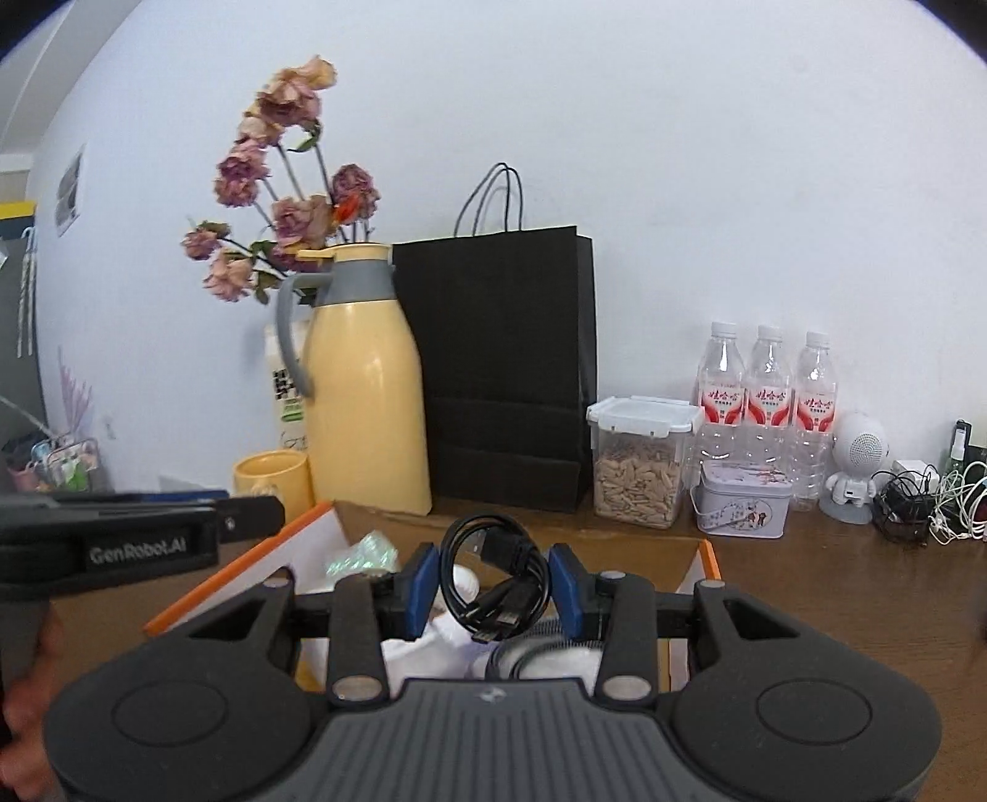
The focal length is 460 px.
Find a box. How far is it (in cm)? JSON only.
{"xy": [642, 438], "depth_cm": 46.3}
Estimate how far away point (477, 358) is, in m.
0.540
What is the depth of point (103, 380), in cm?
115.5
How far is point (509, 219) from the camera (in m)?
0.575
